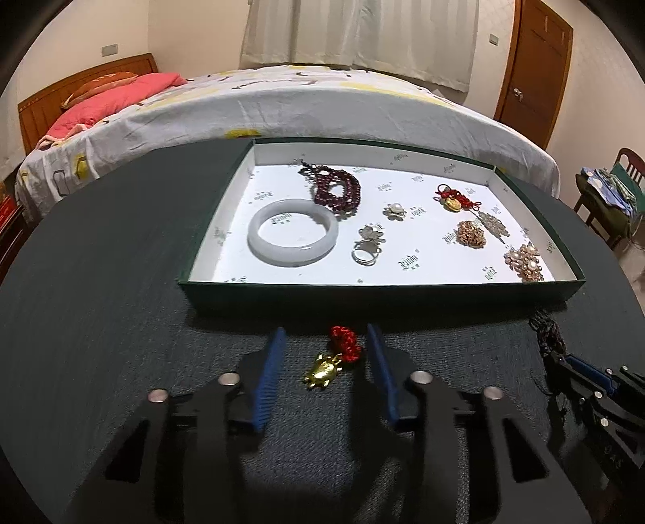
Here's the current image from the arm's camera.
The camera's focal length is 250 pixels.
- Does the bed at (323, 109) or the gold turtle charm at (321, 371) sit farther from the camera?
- The bed
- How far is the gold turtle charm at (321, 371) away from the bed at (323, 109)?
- 45 centimetres
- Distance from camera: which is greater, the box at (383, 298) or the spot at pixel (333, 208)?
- The spot at pixel (333, 208)
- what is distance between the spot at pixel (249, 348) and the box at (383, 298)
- 8 centimetres
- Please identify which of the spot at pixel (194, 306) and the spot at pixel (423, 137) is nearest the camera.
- The spot at pixel (194, 306)
